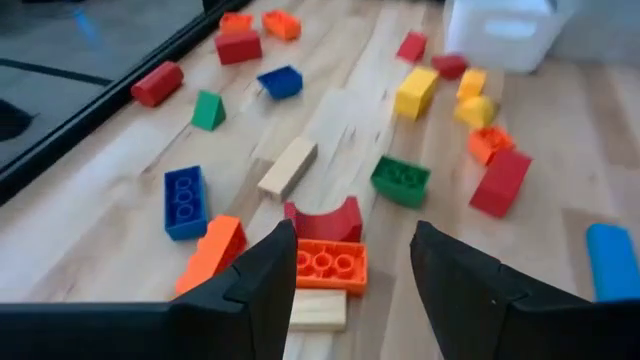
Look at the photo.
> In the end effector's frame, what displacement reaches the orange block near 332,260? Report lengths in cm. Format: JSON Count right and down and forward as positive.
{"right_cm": -0.3, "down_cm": 8.3, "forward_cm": 11.4}
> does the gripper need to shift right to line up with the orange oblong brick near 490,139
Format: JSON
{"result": true}
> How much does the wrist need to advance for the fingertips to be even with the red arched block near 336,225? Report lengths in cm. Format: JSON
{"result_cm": 14.2}
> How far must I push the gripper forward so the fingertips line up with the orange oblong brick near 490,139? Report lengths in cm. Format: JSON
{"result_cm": 22.2}
